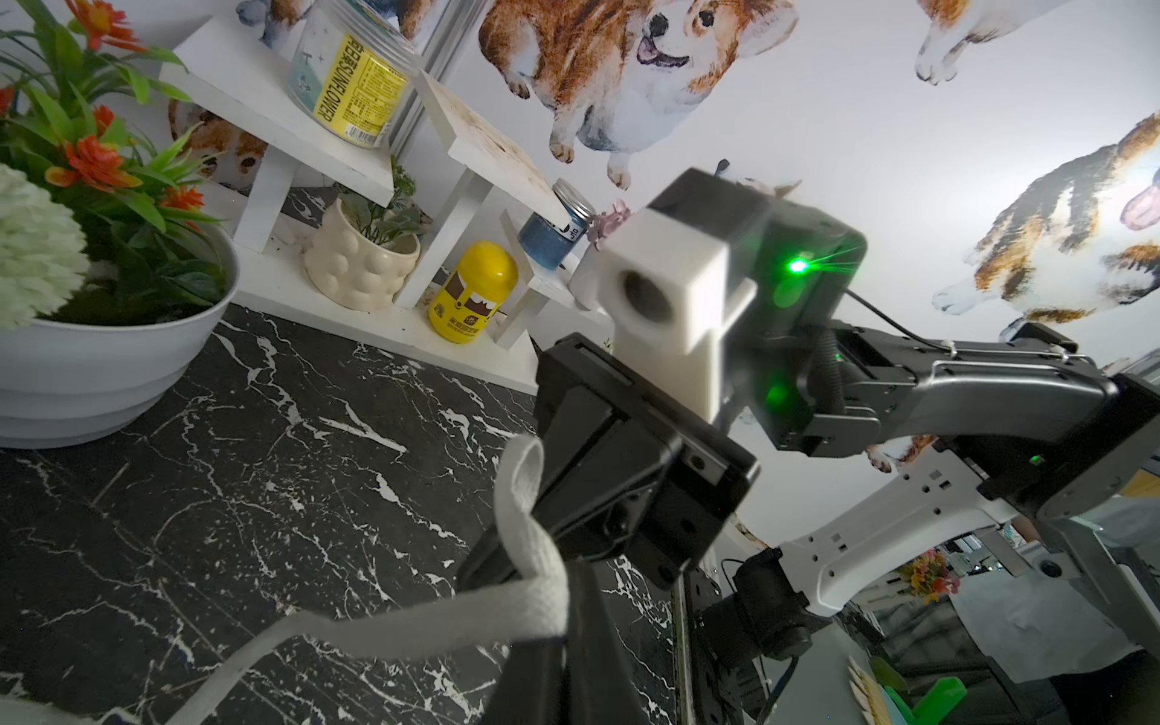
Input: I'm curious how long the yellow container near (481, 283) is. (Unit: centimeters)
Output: My estimate is 13.0 cm.
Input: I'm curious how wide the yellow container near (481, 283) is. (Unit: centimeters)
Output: I'd estimate 6.9 cm.
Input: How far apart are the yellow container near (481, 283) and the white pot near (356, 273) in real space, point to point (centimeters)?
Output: That's roughly 13.3 cm.
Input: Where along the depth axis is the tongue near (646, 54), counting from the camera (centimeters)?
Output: It's about 58.8 cm away.
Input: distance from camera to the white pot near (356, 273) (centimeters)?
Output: Around 41.8 cm.
